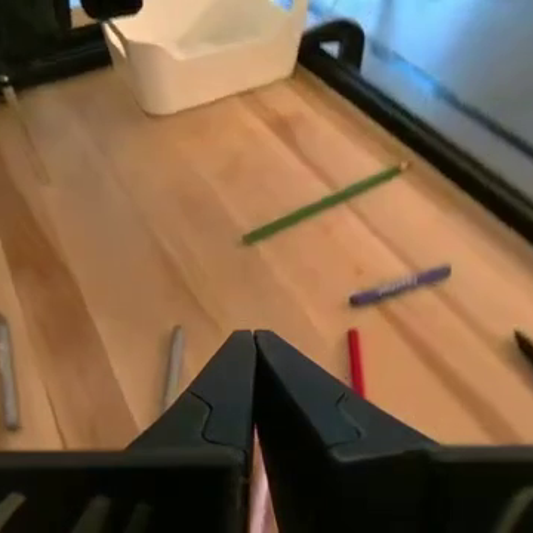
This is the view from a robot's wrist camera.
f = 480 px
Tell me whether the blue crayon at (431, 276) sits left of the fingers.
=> No
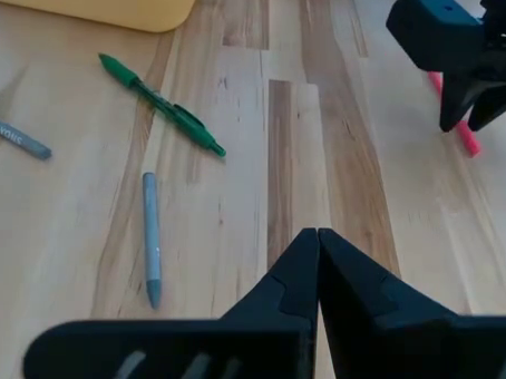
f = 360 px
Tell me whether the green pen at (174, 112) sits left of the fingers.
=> Yes
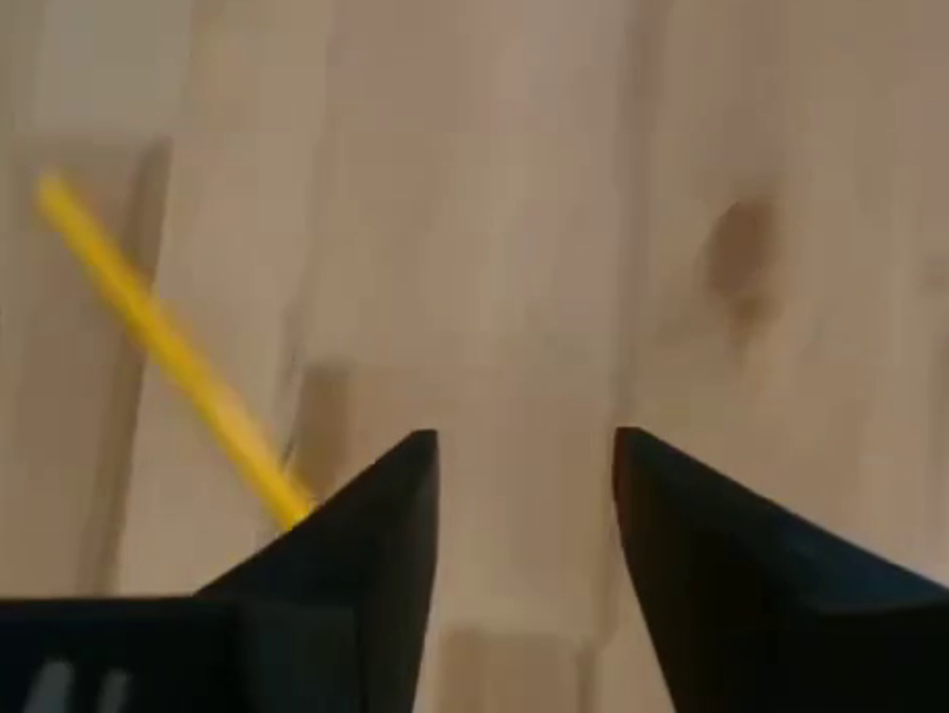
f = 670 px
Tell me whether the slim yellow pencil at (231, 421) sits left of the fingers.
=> Yes
